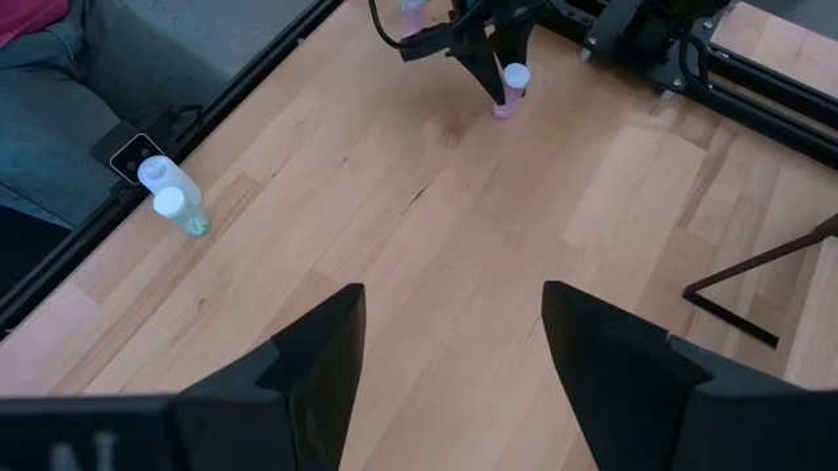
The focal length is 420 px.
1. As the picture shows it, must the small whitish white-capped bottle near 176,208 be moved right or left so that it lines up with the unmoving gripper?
right
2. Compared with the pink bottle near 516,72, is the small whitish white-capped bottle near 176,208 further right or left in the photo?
left
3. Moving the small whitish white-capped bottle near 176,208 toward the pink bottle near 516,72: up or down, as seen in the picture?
up
